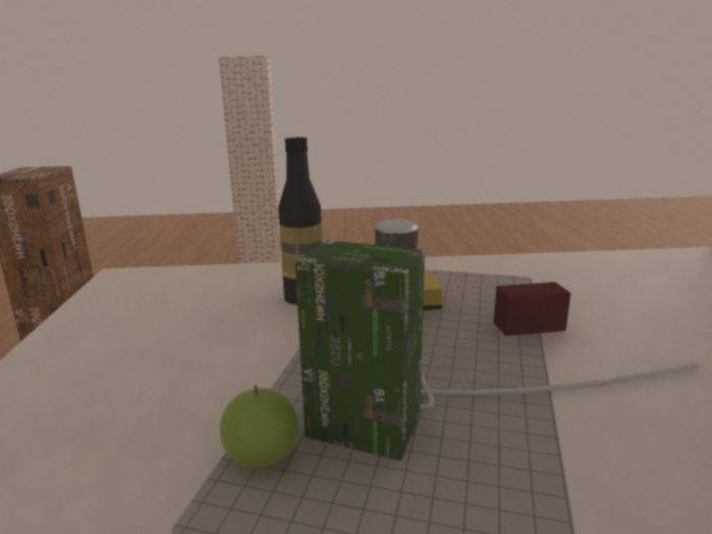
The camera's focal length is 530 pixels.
1. between the bottle located at column 298, row 214 and the box located at column 361, row 344 which is further from camera
Tell me briefly.
It's the bottle.
2. Estimate how far the box located at column 361, row 344 lies from the bottle located at column 298, row 214 in the physical scene. Tell me briefly.
Roughly 32.5 cm in a straight line.
3. Does the block located at column 531, row 309 or the point at column 684, row 427 sit farther from the camera? Tell me briefly.
Probably the block located at column 531, row 309.
4. The block located at column 531, row 309 to the point at column 346, row 397, how far? Tell me briefly.
About 30.8 cm, straight-line.
5. Does the point at column 236, row 343 or the point at column 346, row 393 sit farther from the camera? Tell me briefly.
The point at column 236, row 343, I'd say.
6. How much further away from here is the point at column 385, row 232 than the point at column 346, row 397? Tell me briefly.
Around 19.0 cm, I think.
7. i need the depth for the point at column 241, row 526
Tell me briefly.
About 38.4 cm.
8. Find the distance between the point at column 407, row 315 and the camera. Tell me briefly.
Its depth is about 41.3 cm.
